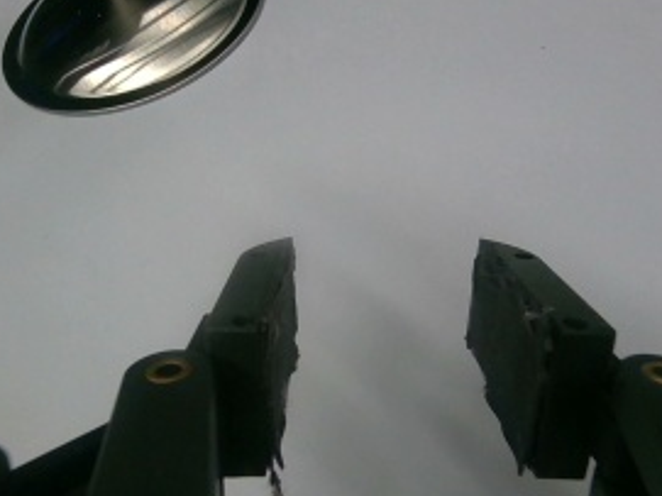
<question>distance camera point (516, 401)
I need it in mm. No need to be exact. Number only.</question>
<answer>82</answer>
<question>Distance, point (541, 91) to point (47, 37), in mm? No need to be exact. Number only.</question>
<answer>252</answer>
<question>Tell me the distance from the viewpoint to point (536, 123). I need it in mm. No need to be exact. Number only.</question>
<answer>205</answer>
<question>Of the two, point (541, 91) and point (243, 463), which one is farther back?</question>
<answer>point (541, 91)</answer>
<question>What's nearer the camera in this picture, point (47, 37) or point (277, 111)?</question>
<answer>point (277, 111)</answer>
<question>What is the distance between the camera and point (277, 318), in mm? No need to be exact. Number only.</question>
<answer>85</answer>
